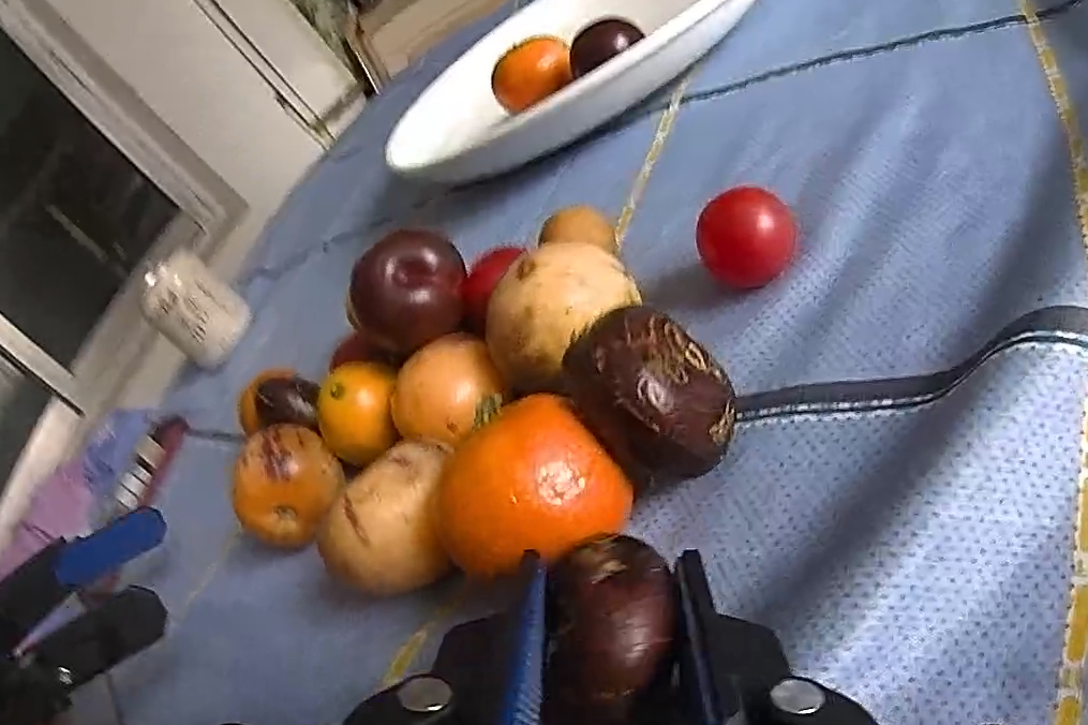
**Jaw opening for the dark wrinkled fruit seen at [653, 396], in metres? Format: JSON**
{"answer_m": 0.041}

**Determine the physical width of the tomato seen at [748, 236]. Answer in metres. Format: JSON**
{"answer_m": 0.027}

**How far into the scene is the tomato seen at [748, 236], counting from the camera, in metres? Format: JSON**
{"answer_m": 0.165}

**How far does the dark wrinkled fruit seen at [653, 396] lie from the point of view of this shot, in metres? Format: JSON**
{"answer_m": 0.135}

